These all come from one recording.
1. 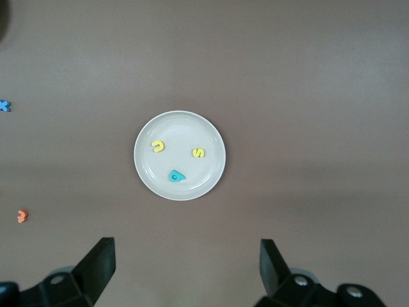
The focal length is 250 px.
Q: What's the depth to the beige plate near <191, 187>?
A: 56.4 cm
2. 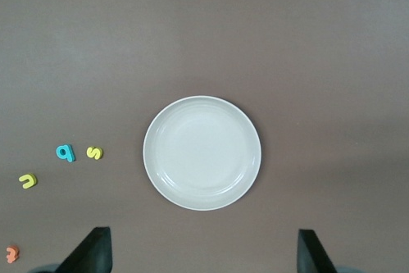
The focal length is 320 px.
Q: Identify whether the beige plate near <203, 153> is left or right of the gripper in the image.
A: left
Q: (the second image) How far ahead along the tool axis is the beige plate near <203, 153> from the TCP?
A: 38.8 cm
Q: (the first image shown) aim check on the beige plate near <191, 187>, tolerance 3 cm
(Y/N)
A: N
